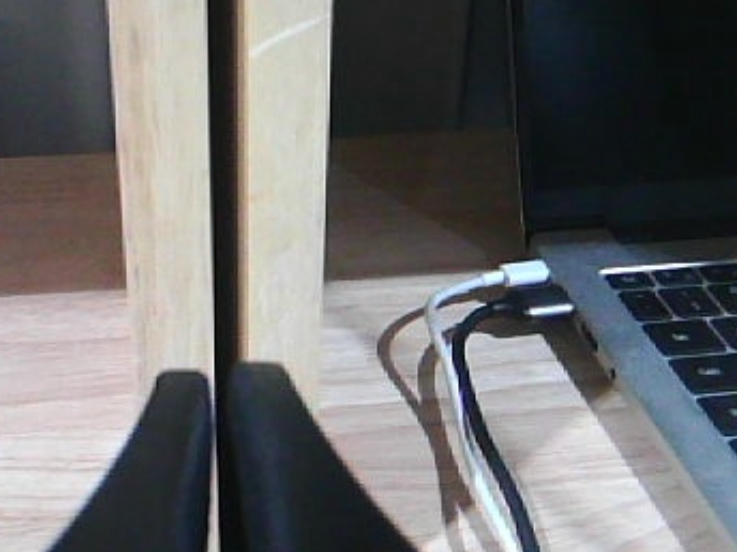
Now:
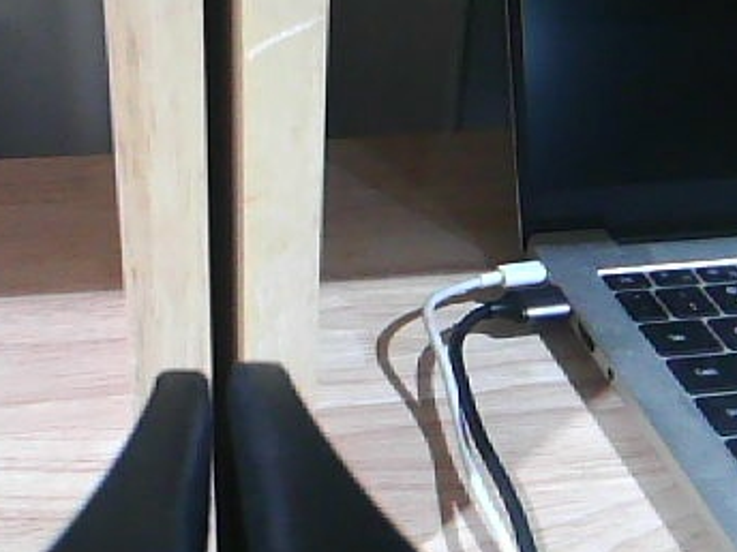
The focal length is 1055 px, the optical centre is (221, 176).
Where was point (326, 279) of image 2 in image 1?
[329, 278]
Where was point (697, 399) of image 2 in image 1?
[700, 398]
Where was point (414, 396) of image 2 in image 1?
[416, 396]
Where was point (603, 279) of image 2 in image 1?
[605, 278]
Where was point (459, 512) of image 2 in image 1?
[462, 512]
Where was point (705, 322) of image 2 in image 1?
[709, 321]
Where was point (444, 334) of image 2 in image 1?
[446, 334]
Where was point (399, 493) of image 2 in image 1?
[401, 493]
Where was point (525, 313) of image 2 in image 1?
[528, 312]
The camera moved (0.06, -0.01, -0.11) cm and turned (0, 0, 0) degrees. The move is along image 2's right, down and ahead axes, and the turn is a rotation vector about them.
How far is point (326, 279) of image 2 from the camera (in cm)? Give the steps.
Same point in image 1: (329, 278)
Lens distortion: small
Without the rotation = (329, 278) rotated by (0, 0, 0) degrees = (329, 278)
Disparity in x = 329 - 326 = 3 px, too small to triangulate
Depth ≈ 43.2 cm
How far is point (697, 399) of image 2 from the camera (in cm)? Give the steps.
Same point in image 1: (700, 398)
Lens distortion: small
Without the rotation = (700, 398) rotated by (0, 0, 0) degrees = (700, 398)
Disparity in x = 700 - 697 = 3 px, too small to triangulate
Depth ≈ 34.4 cm
